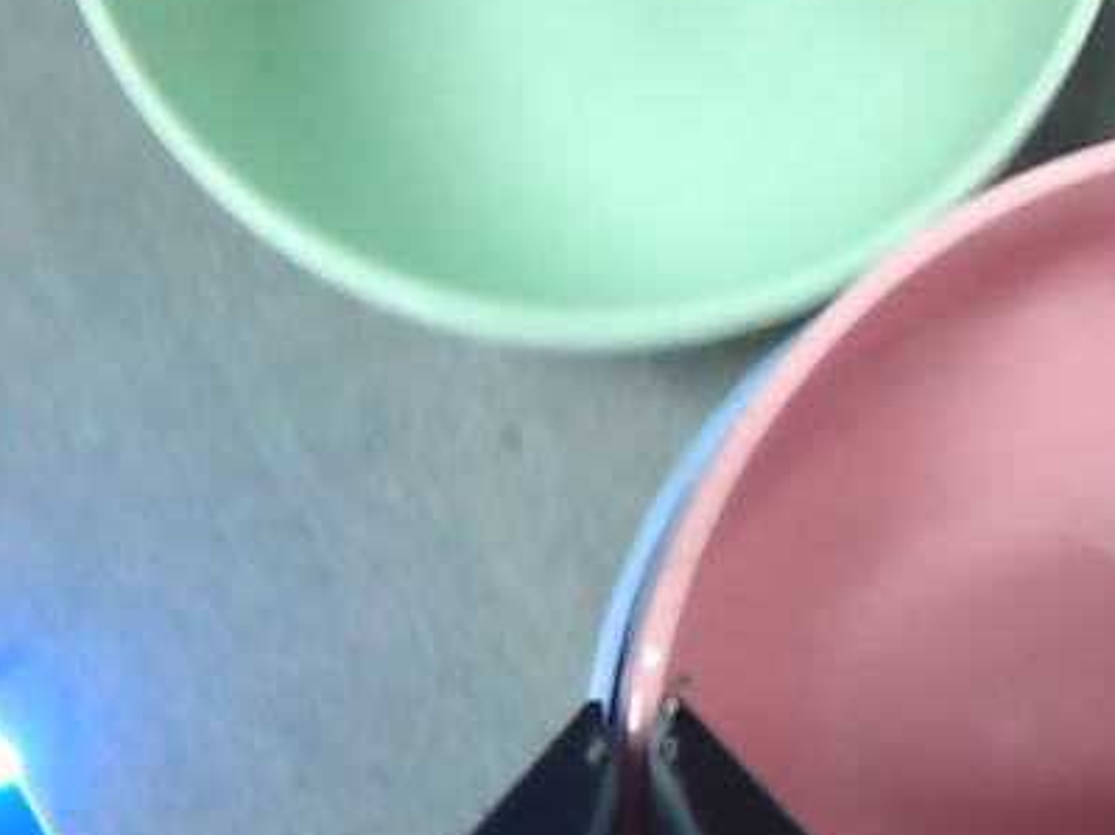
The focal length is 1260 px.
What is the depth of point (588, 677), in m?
0.237
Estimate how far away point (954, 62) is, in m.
0.205
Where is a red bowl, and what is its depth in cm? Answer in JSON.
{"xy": [1113, 557], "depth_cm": 17.6}
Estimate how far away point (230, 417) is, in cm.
23.7
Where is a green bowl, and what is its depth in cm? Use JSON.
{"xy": [582, 48], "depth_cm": 23.8}
